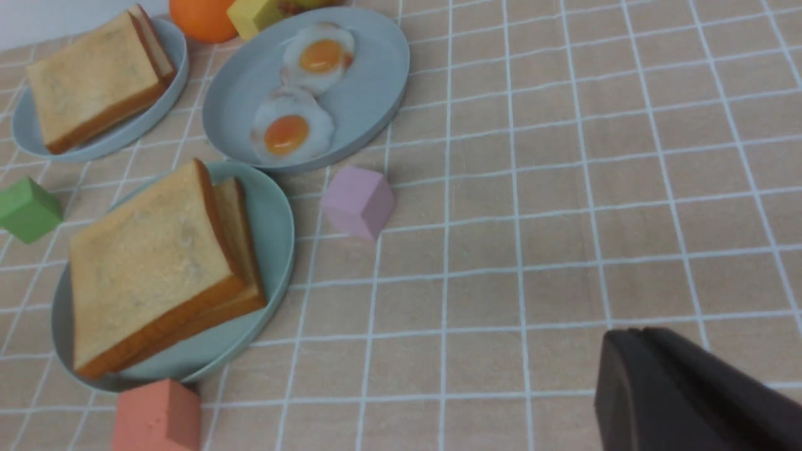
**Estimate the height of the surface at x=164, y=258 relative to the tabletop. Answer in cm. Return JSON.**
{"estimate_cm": 4.5}

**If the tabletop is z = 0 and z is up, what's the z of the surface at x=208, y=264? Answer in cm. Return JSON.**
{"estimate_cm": 4.8}

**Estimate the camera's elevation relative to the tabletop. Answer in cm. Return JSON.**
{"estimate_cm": 31.8}

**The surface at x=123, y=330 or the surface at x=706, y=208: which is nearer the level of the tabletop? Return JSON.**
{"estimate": "surface at x=706, y=208"}

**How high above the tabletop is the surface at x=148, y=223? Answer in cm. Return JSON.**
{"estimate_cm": 4.5}

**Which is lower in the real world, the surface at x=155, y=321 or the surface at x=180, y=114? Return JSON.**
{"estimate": "surface at x=180, y=114"}

